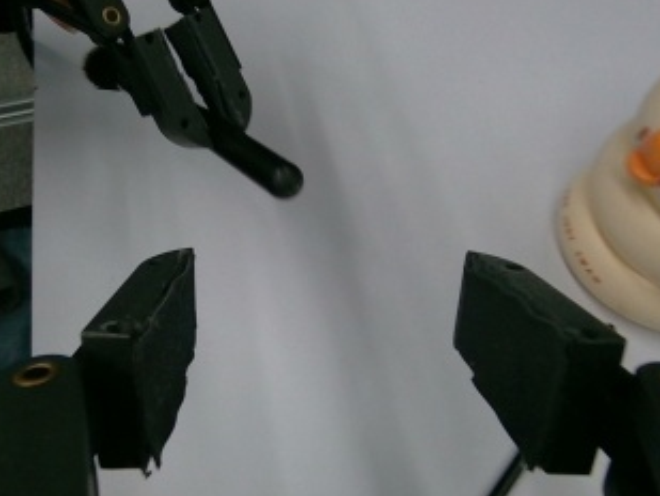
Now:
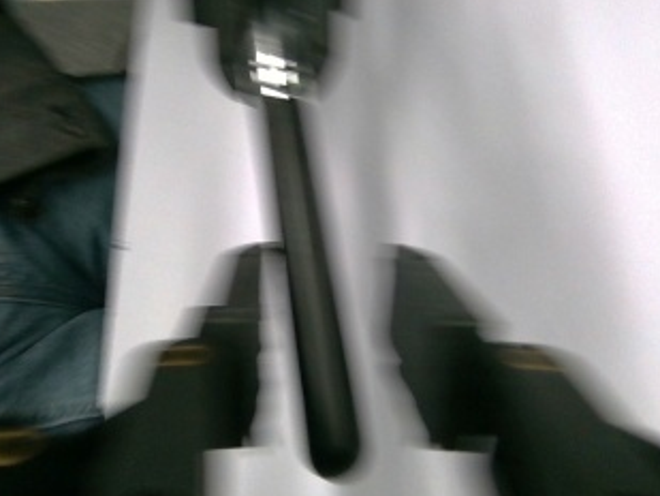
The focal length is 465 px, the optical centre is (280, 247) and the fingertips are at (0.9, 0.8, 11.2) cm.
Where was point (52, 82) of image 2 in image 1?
out of view
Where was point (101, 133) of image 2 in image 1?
[8, 275]
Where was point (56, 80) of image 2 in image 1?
out of view
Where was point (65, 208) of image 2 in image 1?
out of view
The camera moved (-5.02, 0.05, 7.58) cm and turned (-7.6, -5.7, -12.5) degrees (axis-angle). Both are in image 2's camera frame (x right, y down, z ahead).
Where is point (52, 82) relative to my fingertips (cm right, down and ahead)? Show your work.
In image 1: out of view, so can't triangulate
Depth ≈ 26.4 cm
Right of the camera = (x − centre x) × depth / focal length = (52 − 280) × 26.4 / 465 = -12.9 cm
Down from the camera = (y − centre y) × depth / focal length = (82 − 247) × 26.4 / 465 = -9.4 cm
Offset = (right, down, depth) − fingertips = (-12.9, -9.4, 26.4) − (0.9, 0.8, 11.2) = (-13.8, -10.2, 15.2) cm
Between the fingers? no
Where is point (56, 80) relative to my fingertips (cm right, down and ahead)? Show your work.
In image 1: out of view, so can't triangulate
Depth ≈ 26.8 cm
Right of the camera = (x − centre x) × depth / focal length = (56 − 280) × 26.8 / 465 = -12.9 cm
Down from the camera = (y − centre y) × depth / focal length = (80 − 247) × 26.8 / 465 = -9.6 cm
Offset = (right, down, depth) − fingertips = (-12.9, -9.6, 26.8) − (0.9, 0.8, 11.2) = (-13.8, -10.4, 15.6) cm
Between the fingers? no
